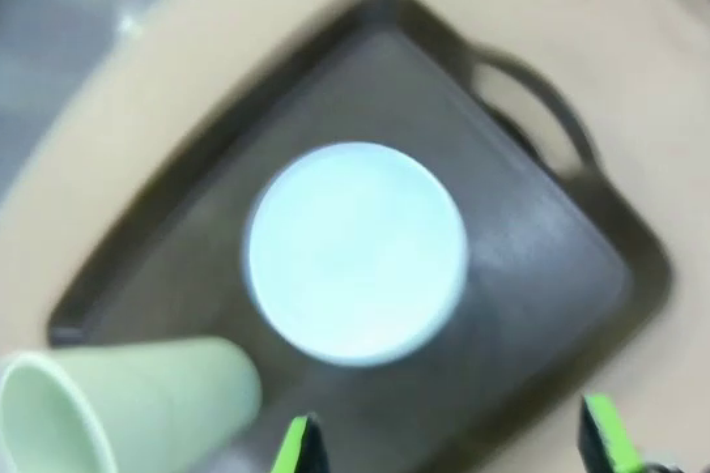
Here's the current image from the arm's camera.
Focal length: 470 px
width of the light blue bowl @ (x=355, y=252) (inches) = 4.6
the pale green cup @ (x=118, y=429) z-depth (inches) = 5.9
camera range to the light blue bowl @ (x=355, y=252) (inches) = 9.7
